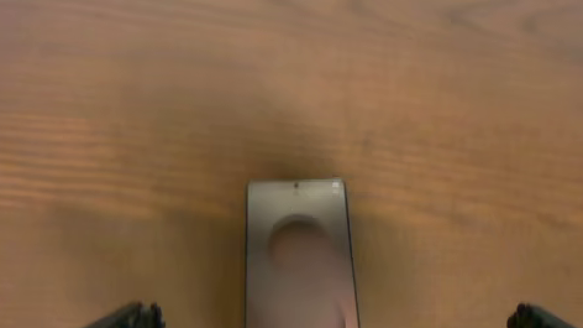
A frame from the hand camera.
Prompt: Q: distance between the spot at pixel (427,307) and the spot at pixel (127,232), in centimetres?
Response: 22.1 centimetres

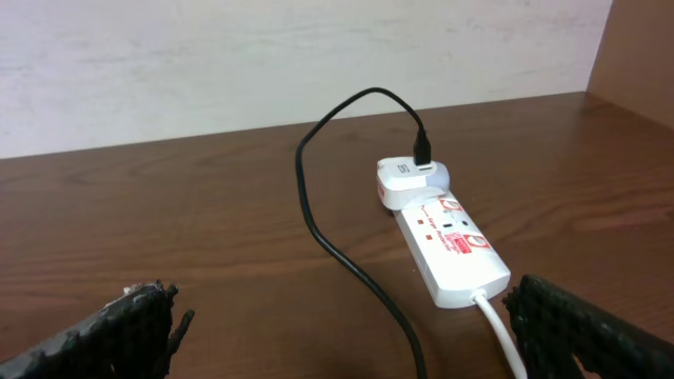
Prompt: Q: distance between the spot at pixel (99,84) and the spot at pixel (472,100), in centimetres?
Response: 63.3 centimetres

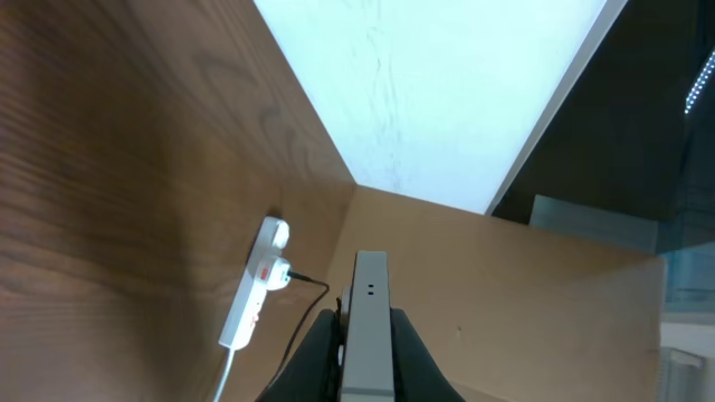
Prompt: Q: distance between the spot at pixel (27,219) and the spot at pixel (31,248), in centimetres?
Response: 2.3 centimetres

